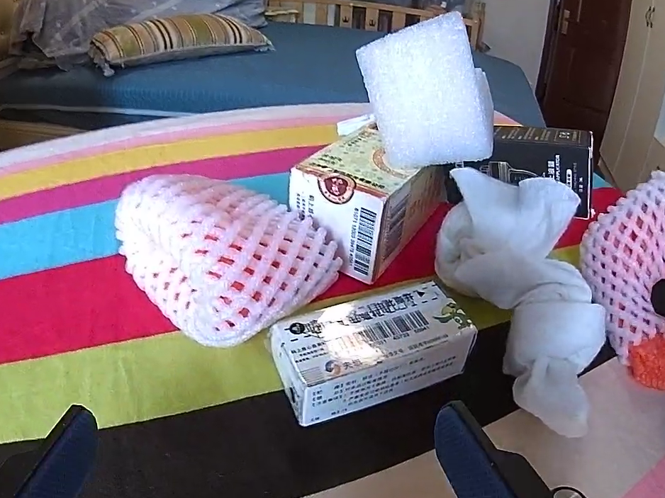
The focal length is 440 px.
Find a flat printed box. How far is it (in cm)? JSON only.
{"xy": [371, 349], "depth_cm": 15.1}
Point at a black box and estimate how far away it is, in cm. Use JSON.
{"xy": [541, 158], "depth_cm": 17.8}
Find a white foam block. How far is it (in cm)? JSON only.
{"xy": [421, 87], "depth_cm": 16.8}
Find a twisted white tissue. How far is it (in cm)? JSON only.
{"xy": [513, 264], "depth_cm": 16.0}
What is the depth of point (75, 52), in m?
1.24
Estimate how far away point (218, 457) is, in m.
0.15
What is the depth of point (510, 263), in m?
0.16
